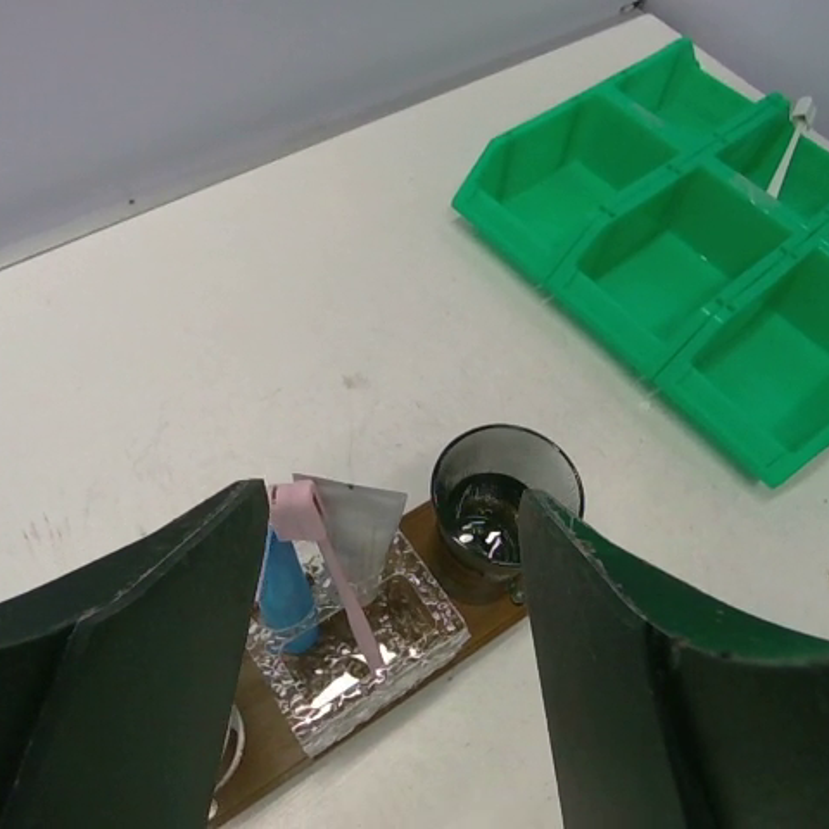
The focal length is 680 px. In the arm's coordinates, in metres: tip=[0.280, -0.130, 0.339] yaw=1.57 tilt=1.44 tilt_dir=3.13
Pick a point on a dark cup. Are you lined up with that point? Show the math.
Dark cup: pixel (487, 467)
Spot straight below the gripper: (371, 688)
Error right in the image ≈ 0.065 m
Error up in the image ≈ 0.128 m
Image right, in the arm's axes = (cos(yaw), sin(yaw)) = (cos(1.57), sin(1.57)) = (0.001, 1.000)
Image up, in the arm's axes = (-sin(yaw), cos(yaw)) = (-1.000, 0.001)
Move = error right · image right + error up · image up = 0.065 · (0.001, 1.000) + 0.128 · (-1.000, 0.001) = (-0.128, 0.065) m
Goal = tip + move = (0.280, -0.130) + (-0.128, 0.065) = (0.152, -0.065) m
Length of the move = √((-0.128)² + 0.065²) = 0.144 m
Lined up (within 0.02 m)? 0.144 ≥ 0.02, so no
